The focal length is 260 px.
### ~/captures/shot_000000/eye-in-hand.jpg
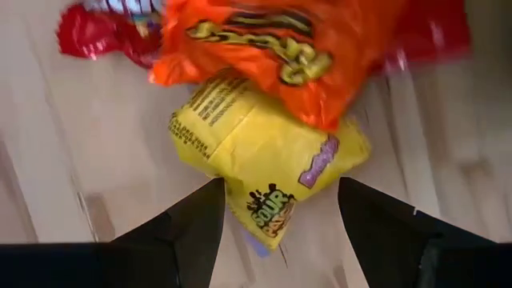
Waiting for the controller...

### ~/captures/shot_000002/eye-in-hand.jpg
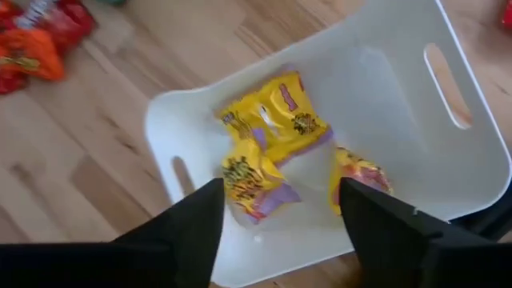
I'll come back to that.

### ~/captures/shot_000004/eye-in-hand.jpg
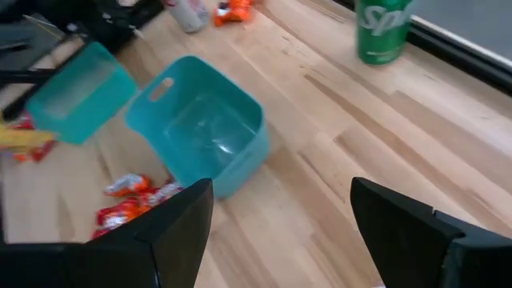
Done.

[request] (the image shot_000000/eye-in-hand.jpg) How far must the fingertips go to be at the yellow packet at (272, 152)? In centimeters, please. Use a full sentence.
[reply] From the fingertips, the distance to the yellow packet at (272, 152) comes to 2.0 cm.
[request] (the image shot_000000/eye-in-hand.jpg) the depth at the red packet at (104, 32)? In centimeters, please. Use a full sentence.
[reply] The estimated depth of the red packet at (104, 32) from the camera is 11.7 cm.
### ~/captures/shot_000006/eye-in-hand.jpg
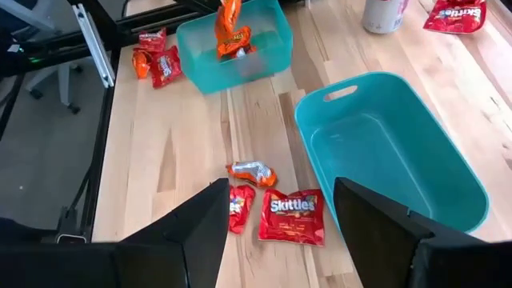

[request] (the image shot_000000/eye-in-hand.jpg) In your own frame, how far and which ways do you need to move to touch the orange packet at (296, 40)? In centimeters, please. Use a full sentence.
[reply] Using the gripper's own axes, the move from the fingertips to the orange packet at (296, 40) is 0.2 cm to the right, 5.8 cm up and 0.1 cm back.
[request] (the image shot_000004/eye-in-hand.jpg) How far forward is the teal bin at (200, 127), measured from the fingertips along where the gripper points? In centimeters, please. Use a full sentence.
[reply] The forward distance from the fingertips along the approach axis to the teal bin at (200, 127) is 31.5 cm.
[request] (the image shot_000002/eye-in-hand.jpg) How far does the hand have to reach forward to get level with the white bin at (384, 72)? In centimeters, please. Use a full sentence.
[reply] Projected onto the approach axis, the distance from the fingertips to the white bin at (384, 72) comes to 13.2 cm.
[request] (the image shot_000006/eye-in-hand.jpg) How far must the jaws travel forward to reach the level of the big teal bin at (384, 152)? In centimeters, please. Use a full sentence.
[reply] Projected onto the approach axis, the distance from the fingertips to the big teal bin at (384, 152) comes to 23.7 cm.
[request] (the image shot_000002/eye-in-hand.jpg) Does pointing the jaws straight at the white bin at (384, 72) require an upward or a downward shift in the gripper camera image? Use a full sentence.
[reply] To be aimed dead at the white bin at (384, 72), I should move in my camera view up.
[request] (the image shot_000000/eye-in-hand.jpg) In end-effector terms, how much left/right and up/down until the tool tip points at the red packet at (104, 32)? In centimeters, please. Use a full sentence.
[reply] The sideways and vertical offset from the gripper's axis to the red packet at (104, 32) is 8.2 cm to the left and 6.2 cm up.
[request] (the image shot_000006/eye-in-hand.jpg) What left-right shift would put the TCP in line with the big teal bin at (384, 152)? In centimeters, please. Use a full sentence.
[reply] The left-right offset of the big teal bin at (384, 152) with respect to the end effector is 16.1 cm to the right.
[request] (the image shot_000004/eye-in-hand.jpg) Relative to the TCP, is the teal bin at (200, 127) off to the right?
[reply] no
